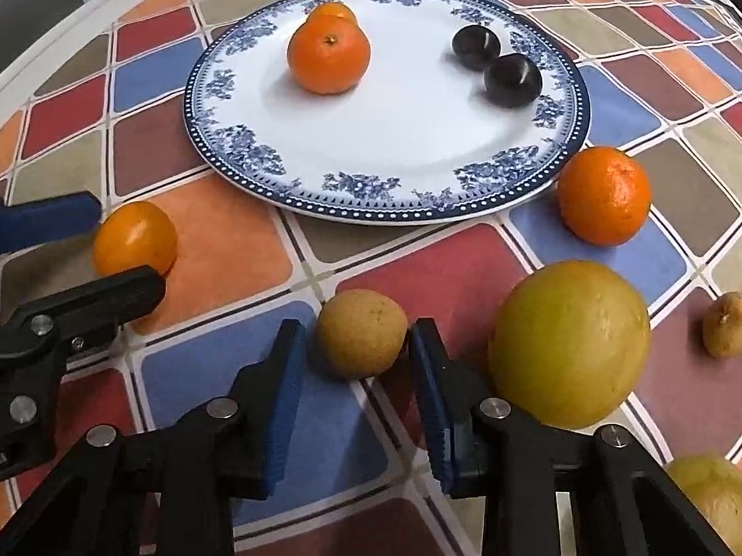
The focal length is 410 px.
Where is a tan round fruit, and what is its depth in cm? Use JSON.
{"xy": [359, 325], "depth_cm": 11.3}
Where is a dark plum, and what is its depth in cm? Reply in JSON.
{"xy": [475, 45], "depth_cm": 20.5}
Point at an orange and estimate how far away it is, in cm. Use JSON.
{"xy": [604, 192], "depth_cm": 13.2}
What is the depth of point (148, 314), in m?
0.140
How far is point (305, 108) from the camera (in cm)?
20.0
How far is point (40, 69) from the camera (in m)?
0.273
